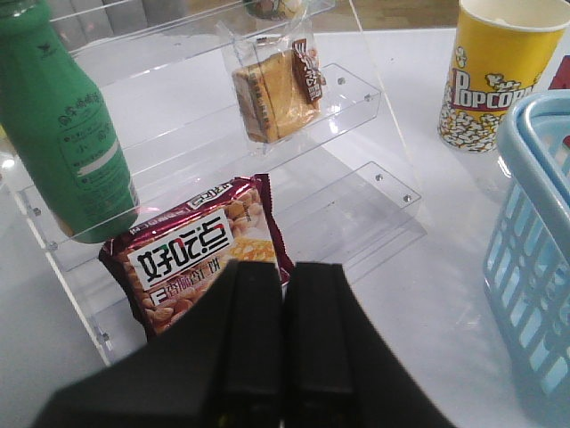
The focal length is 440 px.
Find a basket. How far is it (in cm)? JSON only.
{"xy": [527, 260], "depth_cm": 33.7}
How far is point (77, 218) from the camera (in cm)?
32.9
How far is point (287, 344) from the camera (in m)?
0.086
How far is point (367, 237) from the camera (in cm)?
48.5
